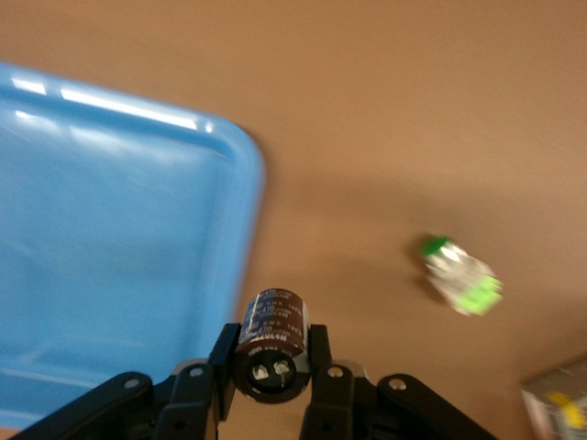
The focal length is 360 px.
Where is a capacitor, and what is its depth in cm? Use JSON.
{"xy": [271, 364], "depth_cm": 13.2}
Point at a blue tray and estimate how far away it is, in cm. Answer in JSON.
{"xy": [129, 192], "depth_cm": 27.1}
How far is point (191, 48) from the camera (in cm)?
25.6
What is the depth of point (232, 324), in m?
0.162
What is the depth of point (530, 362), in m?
0.329
